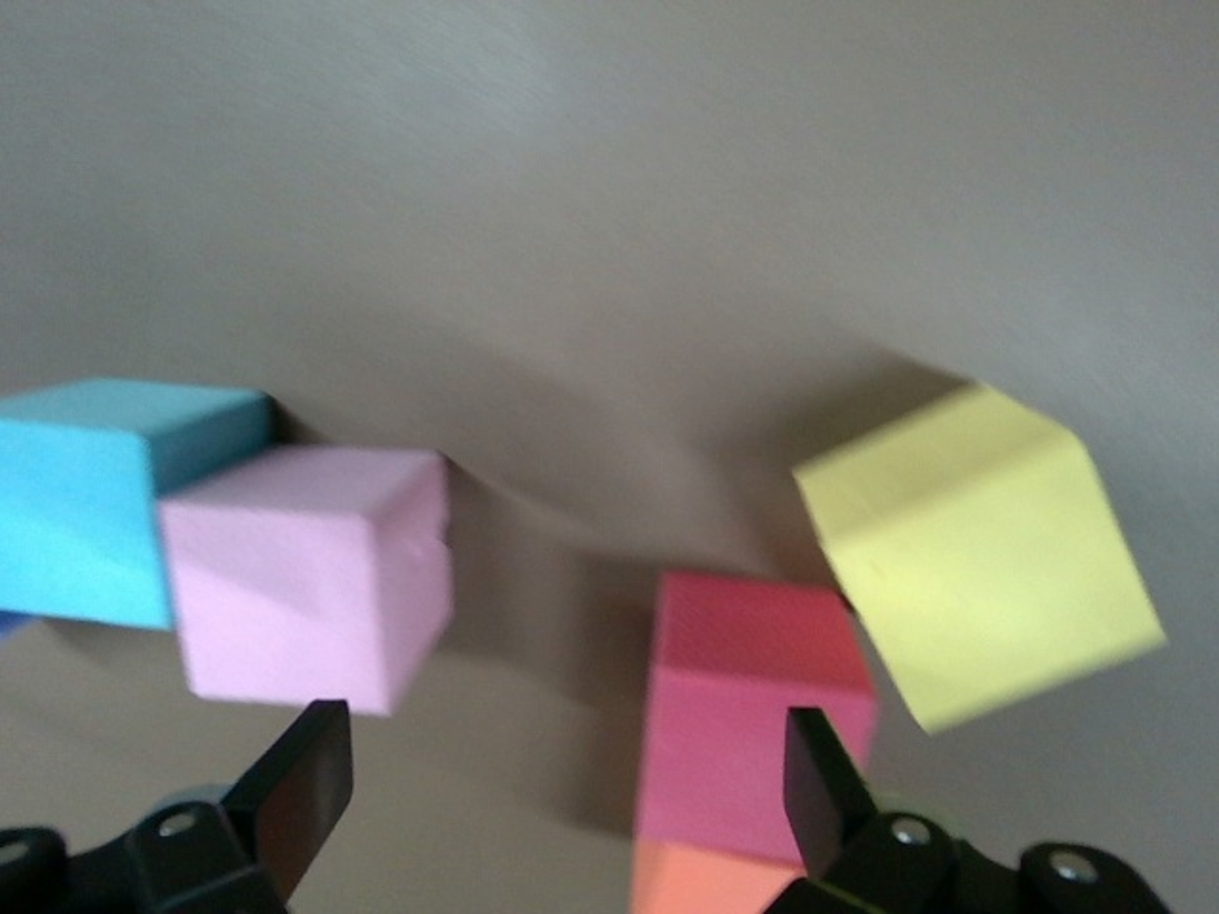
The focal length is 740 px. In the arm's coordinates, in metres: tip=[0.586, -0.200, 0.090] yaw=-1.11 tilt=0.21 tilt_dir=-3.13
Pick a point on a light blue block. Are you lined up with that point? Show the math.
Light blue block: at (90, 448)
Where the gripper would land: (610, 569)
Gap right in the picture: about -0.132 m
Gap up in the picture: about 0.058 m
Picture right, in the arm's axes = (cos(yaw), sin(yaw)) = (cos(-1.11), sin(-1.11)) = (0.445, -0.896)
Picture up, in the arm's axes = (-sin(yaw), cos(yaw)) = (0.896, 0.445)
Move = gap right * picture right + gap up * picture up = -0.132 * (0.445, -0.896) + 0.058 * (0.896, 0.445) = (-0.007, 0.144) m
Target = tip + move = (0.586, -0.200) + (-0.007, 0.144) = (0.579, -0.056) m
Distance to move = sqrt((-0.007)^2 + 0.144^2) = 0.144 m
Lined up (within 0.02 m)? 0.144 >= 0.02, so no
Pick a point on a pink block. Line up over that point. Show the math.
Pink block: at (311, 579)
Where the gripper would land: (610, 569)
Gap right in the picture: about -0.075 m
Gap up in the picture: about 0.023 m
Picture right, in the arm's axes = (cos(yaw), sin(yaw)) = (cos(-1.11), sin(-1.11)) = (0.445, -0.896)
Picture up, in the arm's axes = (-sin(yaw), cos(yaw)) = (0.896, 0.445)
Move = gap right * picture right + gap up * picture up = -0.075 * (0.445, -0.896) + 0.023 * (0.896, 0.445) = (-0.013, 0.077) m
Target = tip + move = (0.586, -0.200) + (-0.013, 0.077) = (0.573, -0.123) m
Distance to move = sqrt((-0.013)^2 + 0.077^2) = 0.078 m
Lined up to begin with (within 0.02 m)? 0.078 >= 0.02, so no
